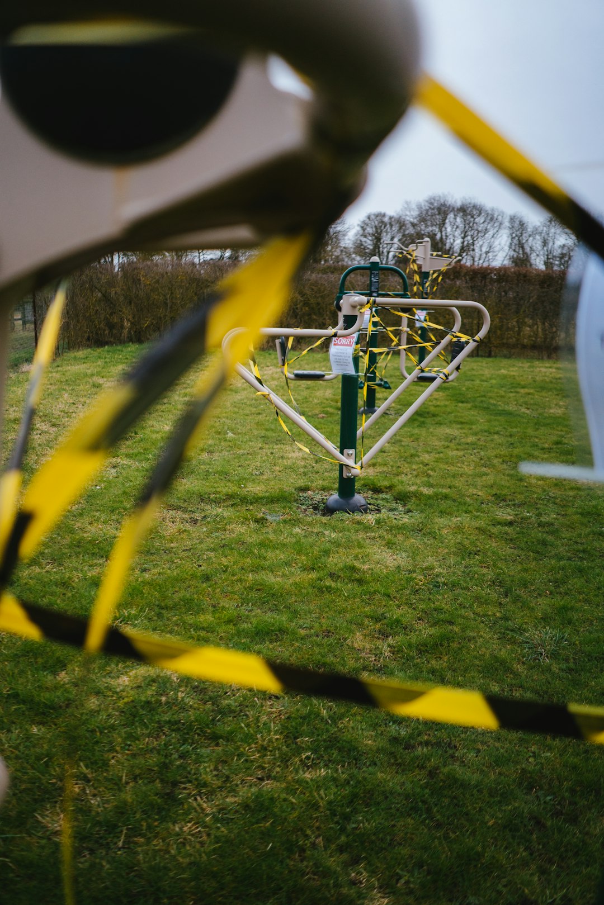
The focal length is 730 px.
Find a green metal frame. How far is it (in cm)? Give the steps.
Position in the image: (352, 384)
Opposite edges: (343, 508), (374, 261)
Apparent size = sqrt((374 - 343)**2 + (508 - 261)**2) = 249 px
True size ~ 170.0 cm
Distance from the camera = focal length * true size / apparent size = 730 * 170.0 / 249 = 498.4 cm
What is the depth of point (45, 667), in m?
3.25
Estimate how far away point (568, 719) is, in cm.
199.9
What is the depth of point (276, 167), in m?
1.50
